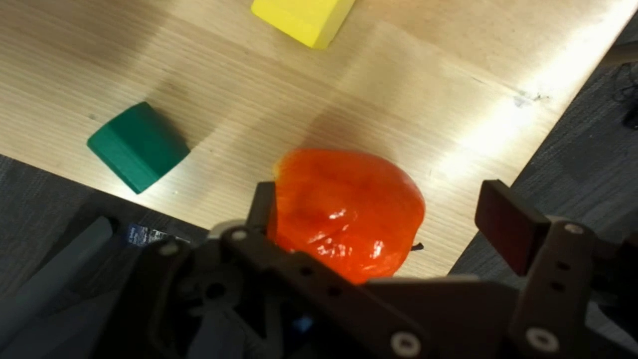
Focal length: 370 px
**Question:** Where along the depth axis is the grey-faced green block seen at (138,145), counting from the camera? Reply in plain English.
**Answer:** The grey-faced green block seen at (138,145) is at a depth of 208 mm.

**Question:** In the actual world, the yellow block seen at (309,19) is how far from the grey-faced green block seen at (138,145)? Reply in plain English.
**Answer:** distance from the yellow block seen at (309,19) to the grey-faced green block seen at (138,145) is roughly 118 mm

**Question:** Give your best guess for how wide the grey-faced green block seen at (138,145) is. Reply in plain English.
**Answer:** In reality, the grey-faced green block seen at (138,145) is 43 mm wide.

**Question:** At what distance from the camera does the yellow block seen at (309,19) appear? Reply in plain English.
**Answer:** The yellow block seen at (309,19) has a depth from the camera of 187 mm.

